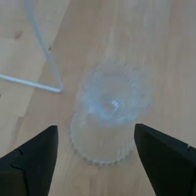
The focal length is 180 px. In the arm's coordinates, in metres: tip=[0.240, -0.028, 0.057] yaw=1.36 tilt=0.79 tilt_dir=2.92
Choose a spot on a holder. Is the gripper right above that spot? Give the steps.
Holder: pixel (107, 117)
Spot straight below the gripper: (88, 149)
Offset right in the image ≈ 0.020 m
Offset up in the image ≈ 0.032 m
Image right, in the arm's axes = (cos(yaw), sin(yaw)) = (cos(1.36), sin(1.36)) = (0.209, 0.978)
Image up, in the arm's axes = (-sin(yaw), cos(yaw)) = (-0.978, 0.209)
Move = offset right * image right + offset up * image up = 0.020 * (0.209, 0.978) + 0.032 * (-0.978, 0.209) = (-0.027, 0.026) m
New position = tip + move = (0.240, -0.028) + (-0.027, 0.026) = (0.213, -0.002) m
Distance to move = sqrt((-0.027)^2 + 0.026^2) = 0.037 m
Lined up (within 0.02 m)? 0.037 >= 0.02, so no
